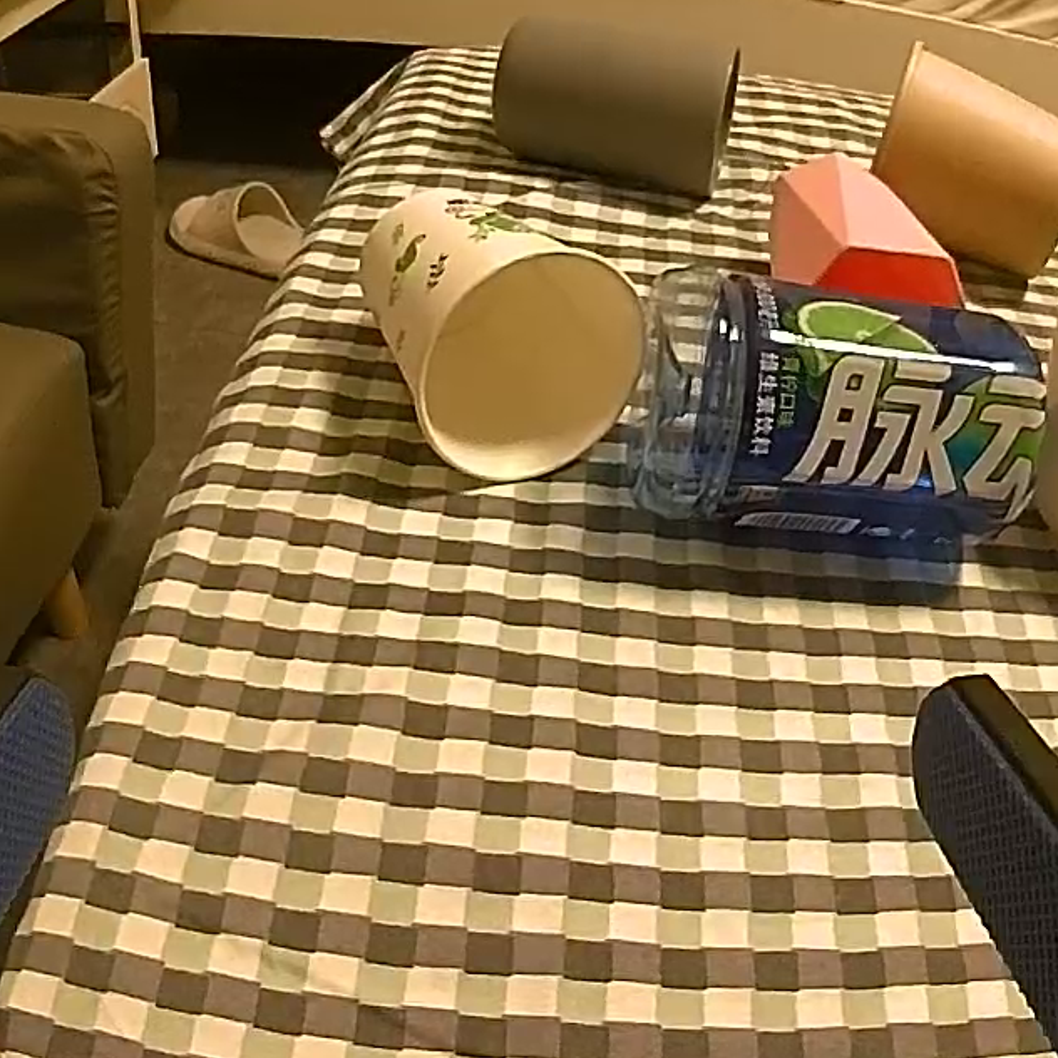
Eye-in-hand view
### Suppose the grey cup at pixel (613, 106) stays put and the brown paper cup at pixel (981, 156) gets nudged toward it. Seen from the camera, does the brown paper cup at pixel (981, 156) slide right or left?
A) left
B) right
A

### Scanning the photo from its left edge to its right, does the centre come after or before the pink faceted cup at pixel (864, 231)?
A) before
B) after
A

